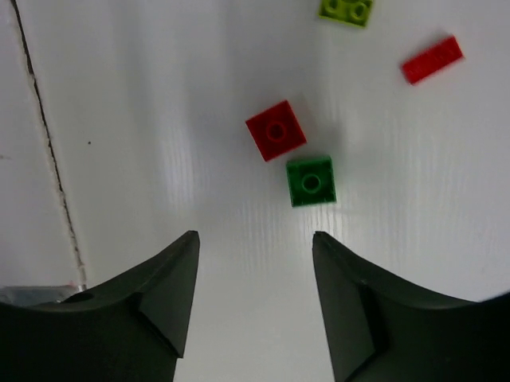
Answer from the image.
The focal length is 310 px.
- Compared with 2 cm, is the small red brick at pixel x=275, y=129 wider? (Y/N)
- Y
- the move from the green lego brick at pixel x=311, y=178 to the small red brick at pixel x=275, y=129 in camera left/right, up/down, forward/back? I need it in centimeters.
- Left by 2.5 cm; up by 3.3 cm; back by 0.6 cm
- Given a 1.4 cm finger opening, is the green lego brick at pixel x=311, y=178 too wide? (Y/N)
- Y
